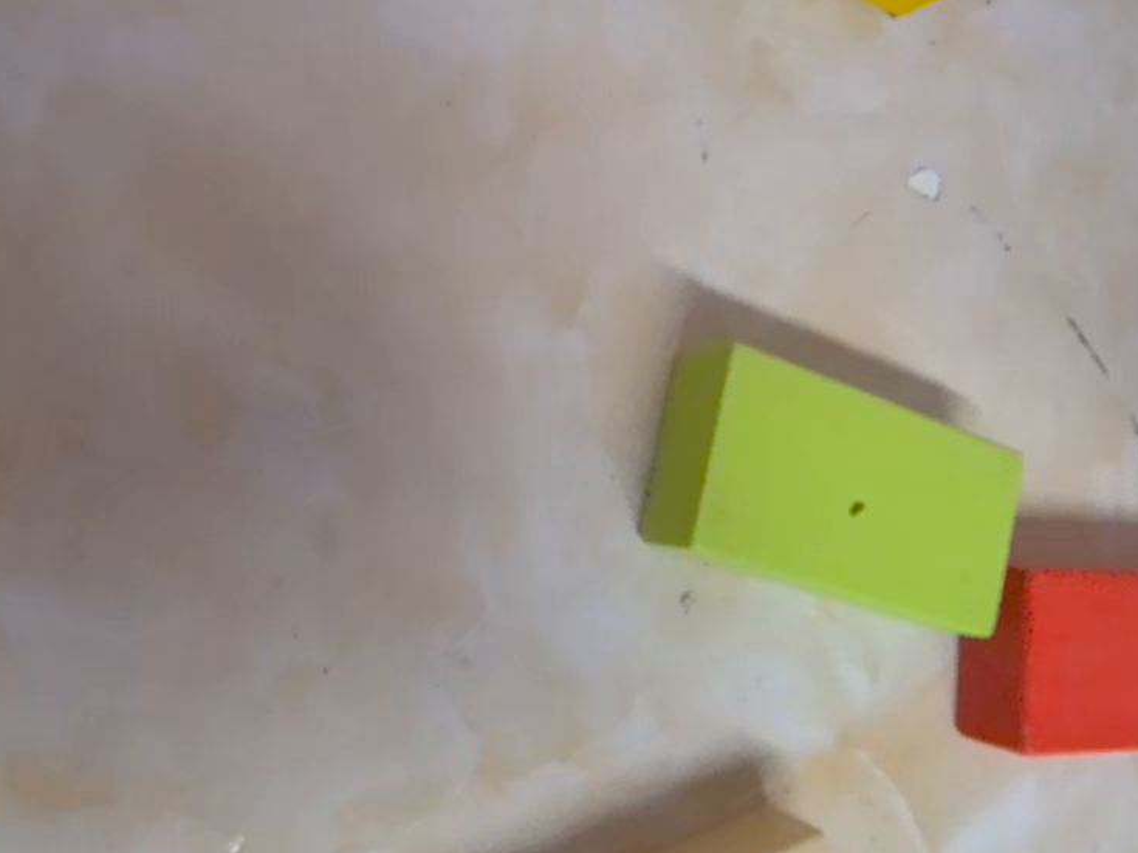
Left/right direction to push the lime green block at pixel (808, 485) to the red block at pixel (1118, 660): right.
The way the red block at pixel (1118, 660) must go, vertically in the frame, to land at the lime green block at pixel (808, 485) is up.
